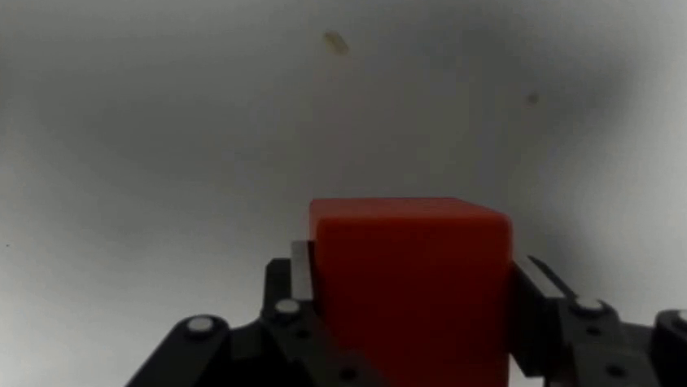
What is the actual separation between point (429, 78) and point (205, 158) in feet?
0.33

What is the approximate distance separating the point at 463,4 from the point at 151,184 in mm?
148

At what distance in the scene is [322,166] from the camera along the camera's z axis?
0.25m

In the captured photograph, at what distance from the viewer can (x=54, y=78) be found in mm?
213

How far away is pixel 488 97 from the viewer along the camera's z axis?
0.24 m

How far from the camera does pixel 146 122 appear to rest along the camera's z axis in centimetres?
22.6

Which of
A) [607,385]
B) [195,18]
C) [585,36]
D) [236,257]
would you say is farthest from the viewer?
[236,257]

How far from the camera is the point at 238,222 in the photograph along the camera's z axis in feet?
0.84

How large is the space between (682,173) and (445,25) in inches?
5.32

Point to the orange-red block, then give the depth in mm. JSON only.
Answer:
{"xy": [414, 321], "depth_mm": 150}

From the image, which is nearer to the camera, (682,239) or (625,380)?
(625,380)

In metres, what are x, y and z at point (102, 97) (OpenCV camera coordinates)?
(-0.098, -0.039, 0.219)

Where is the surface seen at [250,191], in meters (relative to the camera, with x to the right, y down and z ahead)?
(-0.042, -0.001, 0.248)

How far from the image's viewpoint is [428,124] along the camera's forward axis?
24.1 cm

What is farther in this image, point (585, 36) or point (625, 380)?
point (585, 36)

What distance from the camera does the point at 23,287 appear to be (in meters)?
0.26

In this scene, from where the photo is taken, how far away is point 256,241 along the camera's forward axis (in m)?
0.26

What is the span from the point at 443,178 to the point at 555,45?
0.228ft
